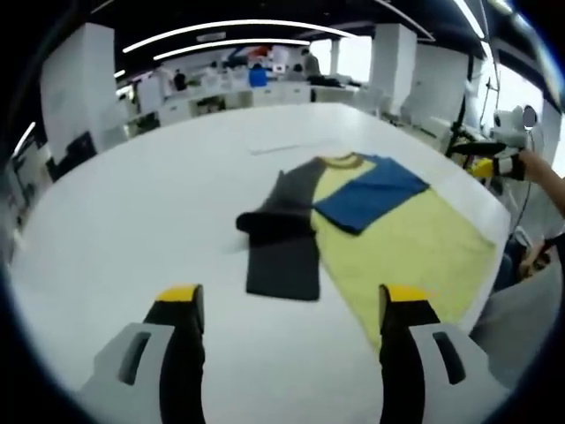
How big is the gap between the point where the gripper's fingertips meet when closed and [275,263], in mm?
107

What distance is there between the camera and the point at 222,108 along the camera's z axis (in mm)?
3992

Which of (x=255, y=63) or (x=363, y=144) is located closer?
(x=363, y=144)

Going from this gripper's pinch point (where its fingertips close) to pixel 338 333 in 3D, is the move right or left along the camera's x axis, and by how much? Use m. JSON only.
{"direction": "right", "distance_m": 0.054}

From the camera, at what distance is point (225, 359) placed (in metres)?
0.135

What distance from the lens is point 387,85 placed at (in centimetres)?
306.1

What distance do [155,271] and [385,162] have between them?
54.6cm

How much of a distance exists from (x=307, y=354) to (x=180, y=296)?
0.140 m

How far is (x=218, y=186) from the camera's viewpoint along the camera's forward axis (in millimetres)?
353

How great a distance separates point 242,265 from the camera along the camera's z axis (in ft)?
0.741

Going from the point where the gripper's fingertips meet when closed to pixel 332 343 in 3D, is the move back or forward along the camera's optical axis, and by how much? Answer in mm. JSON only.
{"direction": "forward", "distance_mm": 28}

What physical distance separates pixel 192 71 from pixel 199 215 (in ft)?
20.463

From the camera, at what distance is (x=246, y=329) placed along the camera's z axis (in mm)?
164

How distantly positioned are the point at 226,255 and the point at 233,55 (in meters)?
6.465

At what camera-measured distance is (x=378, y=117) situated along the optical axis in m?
2.307

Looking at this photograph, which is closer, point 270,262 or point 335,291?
point 335,291

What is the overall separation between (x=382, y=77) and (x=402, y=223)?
4.567 m

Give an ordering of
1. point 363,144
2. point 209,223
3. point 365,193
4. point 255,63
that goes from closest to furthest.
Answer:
point 209,223 → point 365,193 → point 363,144 → point 255,63

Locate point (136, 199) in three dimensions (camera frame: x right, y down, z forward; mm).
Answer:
(-349, -20, 323)

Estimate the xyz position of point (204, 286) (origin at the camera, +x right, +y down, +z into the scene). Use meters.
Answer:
(-0.104, 0.096, 0.198)

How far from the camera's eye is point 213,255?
23.4cm

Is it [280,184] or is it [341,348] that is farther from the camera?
[280,184]

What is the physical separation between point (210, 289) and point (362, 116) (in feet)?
3.333

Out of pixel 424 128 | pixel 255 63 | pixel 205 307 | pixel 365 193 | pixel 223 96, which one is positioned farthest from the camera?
pixel 255 63

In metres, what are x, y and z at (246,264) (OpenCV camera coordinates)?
(-0.054, 0.072, 0.227)

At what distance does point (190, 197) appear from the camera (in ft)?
1.075

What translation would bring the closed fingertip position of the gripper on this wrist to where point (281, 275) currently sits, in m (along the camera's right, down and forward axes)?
(-0.007, 0.030, 0.092)
